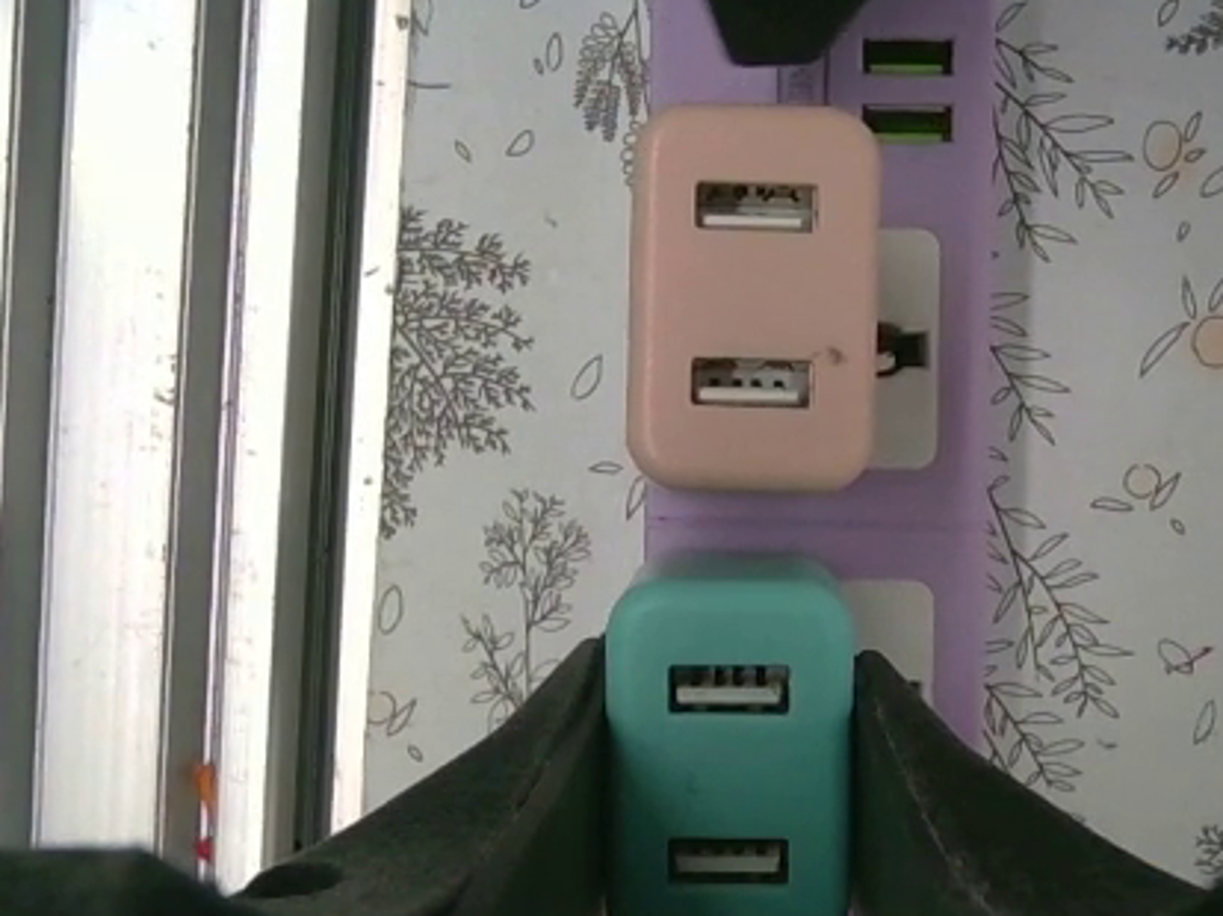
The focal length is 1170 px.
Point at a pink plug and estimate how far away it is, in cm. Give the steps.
Location: (745, 335)
Endpoints: (748, 487), (758, 106)
Size in pixels = sqrt((758 - 748)**2 + (487 - 106)**2) = 381 px
Physical size ~ 3.8 cm
Depth = focal length * physical size / size in pixels = 1170 * 3.8 / 381 = 11.7 cm
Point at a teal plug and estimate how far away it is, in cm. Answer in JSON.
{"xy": [725, 837], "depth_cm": 11.9}
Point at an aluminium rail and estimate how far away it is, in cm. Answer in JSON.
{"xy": [90, 356], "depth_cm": 19.4}
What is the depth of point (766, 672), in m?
0.120
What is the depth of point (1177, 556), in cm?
19.6
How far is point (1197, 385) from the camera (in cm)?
19.5
